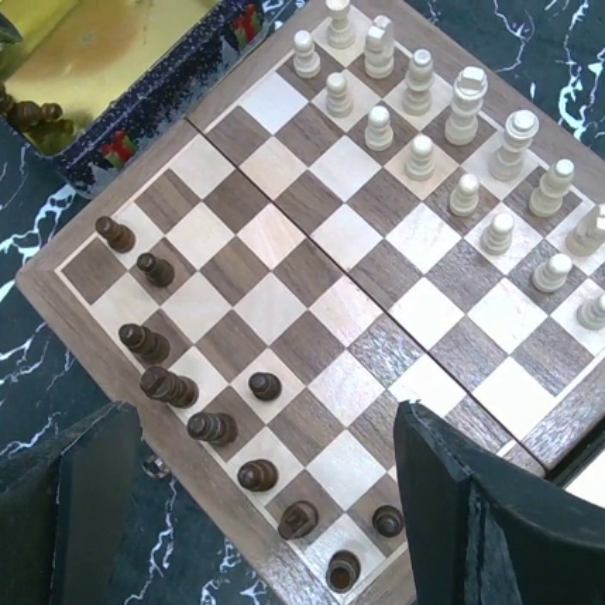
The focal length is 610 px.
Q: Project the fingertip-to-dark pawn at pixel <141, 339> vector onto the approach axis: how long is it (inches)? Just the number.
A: 4.8
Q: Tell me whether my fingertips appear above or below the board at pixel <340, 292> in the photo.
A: below
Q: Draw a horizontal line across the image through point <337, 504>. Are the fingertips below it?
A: no
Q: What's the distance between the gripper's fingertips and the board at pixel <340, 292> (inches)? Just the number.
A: 7.6
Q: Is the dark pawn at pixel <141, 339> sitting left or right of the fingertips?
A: left
